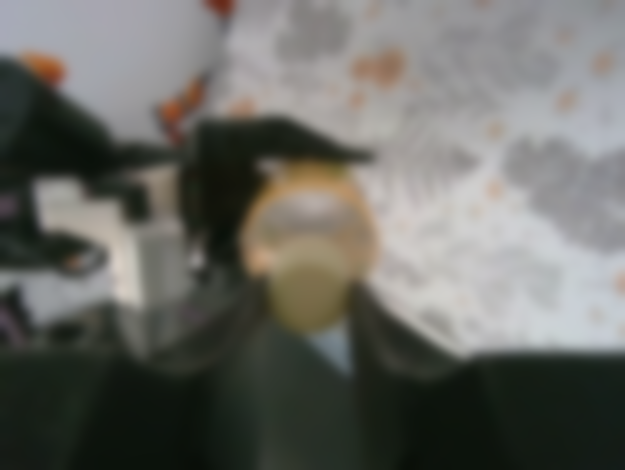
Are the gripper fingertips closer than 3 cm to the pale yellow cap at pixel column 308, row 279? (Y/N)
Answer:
Y
